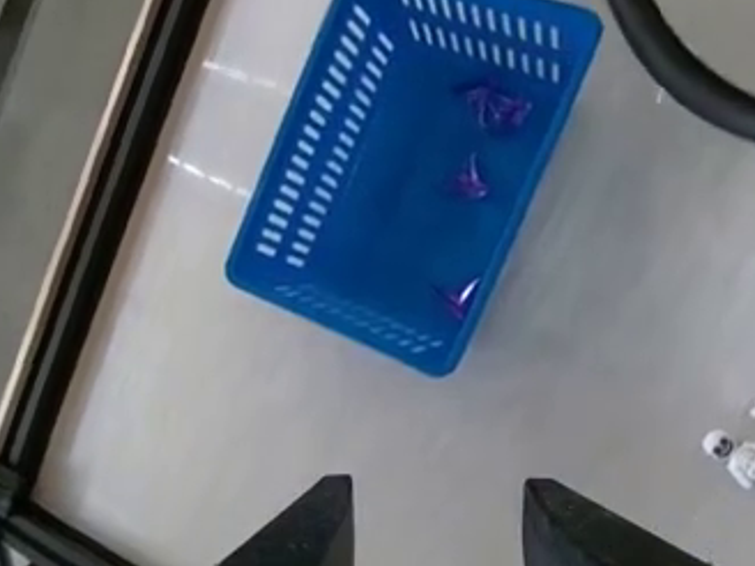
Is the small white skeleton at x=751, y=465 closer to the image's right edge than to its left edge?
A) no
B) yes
B
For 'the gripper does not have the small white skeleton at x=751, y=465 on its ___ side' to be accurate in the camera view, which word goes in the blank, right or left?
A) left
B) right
A
